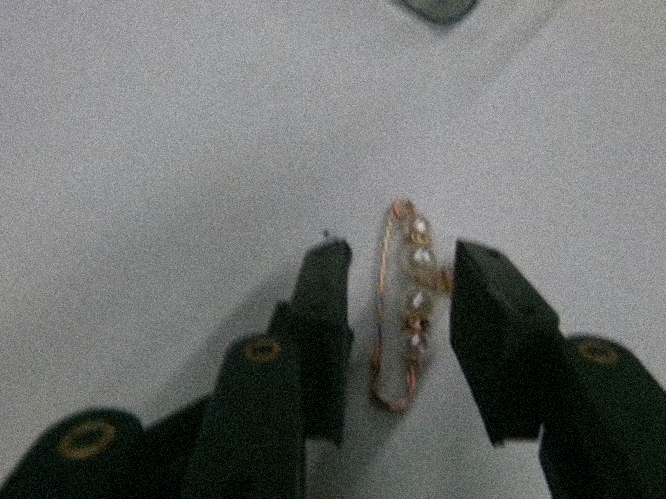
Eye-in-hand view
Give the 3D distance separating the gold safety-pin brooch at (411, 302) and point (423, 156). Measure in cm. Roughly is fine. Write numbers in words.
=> five centimetres
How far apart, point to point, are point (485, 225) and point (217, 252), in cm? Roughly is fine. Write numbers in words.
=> eight centimetres
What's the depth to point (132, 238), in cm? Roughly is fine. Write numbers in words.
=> thirteen centimetres
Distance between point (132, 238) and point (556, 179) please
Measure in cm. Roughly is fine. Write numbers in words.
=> thirteen centimetres
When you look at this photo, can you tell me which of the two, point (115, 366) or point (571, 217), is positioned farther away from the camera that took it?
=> point (571, 217)
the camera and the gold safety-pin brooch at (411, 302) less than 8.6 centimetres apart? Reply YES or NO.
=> NO
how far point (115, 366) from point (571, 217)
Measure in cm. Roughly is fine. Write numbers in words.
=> fourteen centimetres
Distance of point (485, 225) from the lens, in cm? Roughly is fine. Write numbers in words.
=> thirteen centimetres
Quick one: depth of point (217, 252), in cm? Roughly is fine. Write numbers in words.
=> thirteen centimetres
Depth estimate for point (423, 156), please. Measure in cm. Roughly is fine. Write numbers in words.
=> fourteen centimetres
